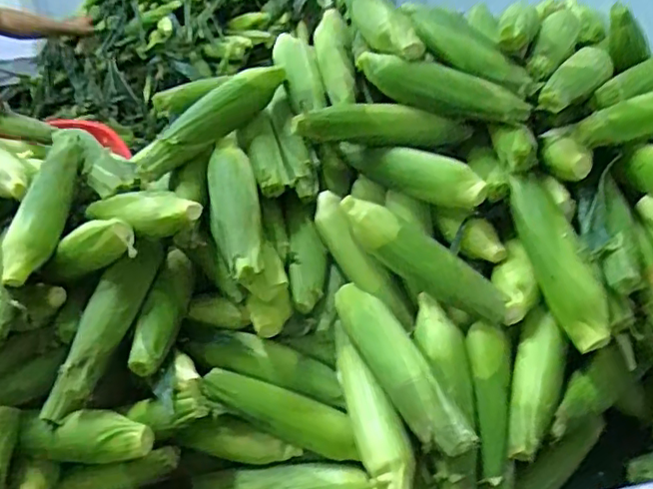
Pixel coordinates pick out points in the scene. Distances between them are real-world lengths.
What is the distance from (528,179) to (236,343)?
1.360 feet

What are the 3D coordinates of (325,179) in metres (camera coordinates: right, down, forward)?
(-0.002, -0.095, 0.860)

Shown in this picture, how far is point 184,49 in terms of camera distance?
7.601 feet

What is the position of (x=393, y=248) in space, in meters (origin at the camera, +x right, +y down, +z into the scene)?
(0.081, 0.005, 0.710)

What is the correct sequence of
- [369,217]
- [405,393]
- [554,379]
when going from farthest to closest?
1. [369,217]
2. [554,379]
3. [405,393]

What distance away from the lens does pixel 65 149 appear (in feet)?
2.728

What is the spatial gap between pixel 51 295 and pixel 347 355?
0.384 m

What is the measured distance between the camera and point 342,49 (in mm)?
833

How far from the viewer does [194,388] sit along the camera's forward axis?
27.04 inches

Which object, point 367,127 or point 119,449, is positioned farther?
point 367,127

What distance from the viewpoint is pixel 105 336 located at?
68.2 cm

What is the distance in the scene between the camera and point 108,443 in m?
0.647

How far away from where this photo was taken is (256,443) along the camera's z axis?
27.97 inches

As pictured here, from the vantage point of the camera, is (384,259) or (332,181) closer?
(384,259)

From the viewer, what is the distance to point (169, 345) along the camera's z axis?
72.7 centimetres

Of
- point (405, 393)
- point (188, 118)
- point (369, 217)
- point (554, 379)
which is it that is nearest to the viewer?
point (405, 393)

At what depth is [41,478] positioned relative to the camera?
699 millimetres

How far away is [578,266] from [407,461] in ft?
0.923

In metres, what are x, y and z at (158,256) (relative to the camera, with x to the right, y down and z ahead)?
(-0.202, 0.015, 0.711)

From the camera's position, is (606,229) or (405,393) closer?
(405,393)

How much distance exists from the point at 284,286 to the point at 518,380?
0.943 feet

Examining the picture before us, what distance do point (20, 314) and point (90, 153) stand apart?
260mm

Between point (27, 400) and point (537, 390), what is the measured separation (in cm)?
60.2
